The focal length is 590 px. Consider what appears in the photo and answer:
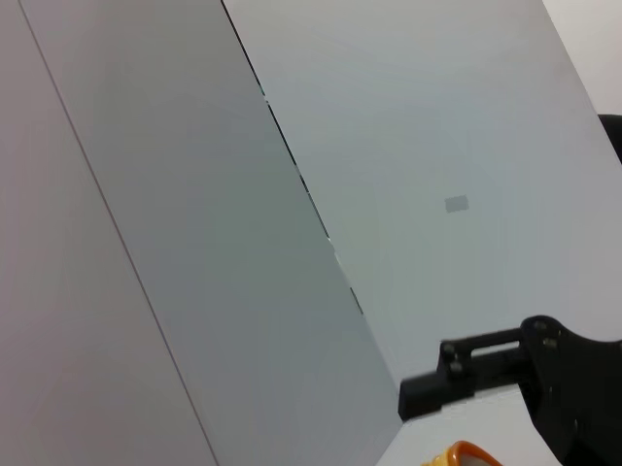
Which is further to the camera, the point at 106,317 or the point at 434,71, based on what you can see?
the point at 434,71

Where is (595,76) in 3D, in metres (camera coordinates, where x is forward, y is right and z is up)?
(1.752, 0.851, 0.469)

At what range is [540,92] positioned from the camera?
0.784m

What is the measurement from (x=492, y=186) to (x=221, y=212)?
379mm

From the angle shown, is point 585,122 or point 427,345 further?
point 427,345

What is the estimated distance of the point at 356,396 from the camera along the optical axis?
2.724ft

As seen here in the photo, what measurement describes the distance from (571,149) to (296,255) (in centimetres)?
39.2

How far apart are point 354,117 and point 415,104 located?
0.095 meters

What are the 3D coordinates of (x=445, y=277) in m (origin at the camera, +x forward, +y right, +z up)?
(0.878, 0.209, -0.062)

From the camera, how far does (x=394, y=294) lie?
36.09 inches

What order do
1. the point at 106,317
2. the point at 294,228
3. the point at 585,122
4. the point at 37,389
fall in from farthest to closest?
1. the point at 294,228
2. the point at 585,122
3. the point at 106,317
4. the point at 37,389

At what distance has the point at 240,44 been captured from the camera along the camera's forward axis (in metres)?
0.948

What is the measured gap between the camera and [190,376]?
585mm

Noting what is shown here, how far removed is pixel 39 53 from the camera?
22.86 inches

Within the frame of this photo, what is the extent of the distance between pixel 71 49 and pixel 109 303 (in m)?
0.279

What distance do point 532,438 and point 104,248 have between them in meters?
0.505

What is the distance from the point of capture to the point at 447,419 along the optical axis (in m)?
0.843

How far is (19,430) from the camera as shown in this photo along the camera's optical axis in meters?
0.425

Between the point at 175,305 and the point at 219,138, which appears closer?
the point at 175,305

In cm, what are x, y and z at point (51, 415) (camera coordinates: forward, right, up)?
(45.0, -19.0, -13.5)

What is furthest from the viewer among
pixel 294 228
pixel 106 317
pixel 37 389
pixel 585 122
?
pixel 294 228

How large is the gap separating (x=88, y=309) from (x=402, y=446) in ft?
1.626

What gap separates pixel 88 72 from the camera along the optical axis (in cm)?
63.2
